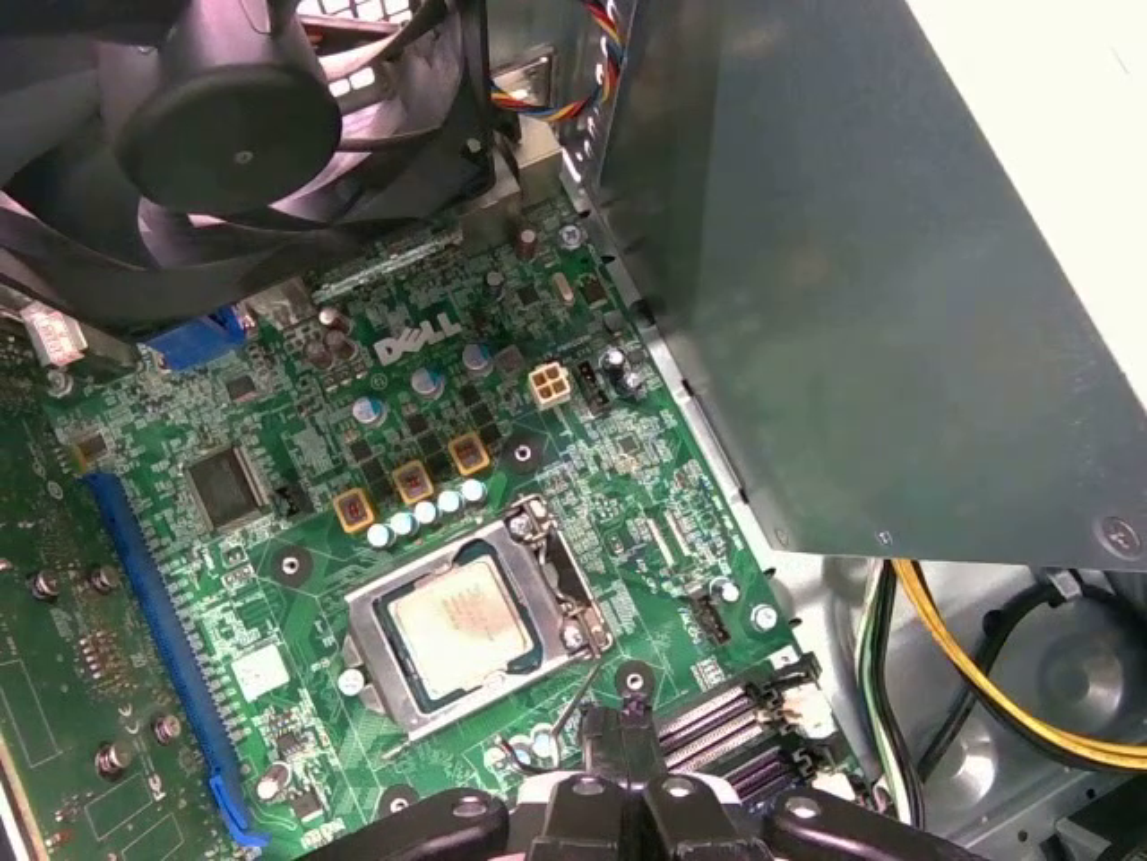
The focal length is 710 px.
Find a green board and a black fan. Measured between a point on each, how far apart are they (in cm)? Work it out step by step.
Green board: pixel (622, 476), depth ≈ 21.7 cm
Black fan: pixel (198, 153), depth ≈ 11.7 cm
Offset across the image ≈ 9.8 cm
Depth offset = 21.7 − 11.7 = 10.0 cm
Straight-line distance = √(offset across the image² + depth offset²) = √(9.8² + 10.0²) = 14.0 cm
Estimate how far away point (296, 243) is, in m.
0.165
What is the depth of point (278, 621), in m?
0.204
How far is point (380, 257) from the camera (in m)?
0.221
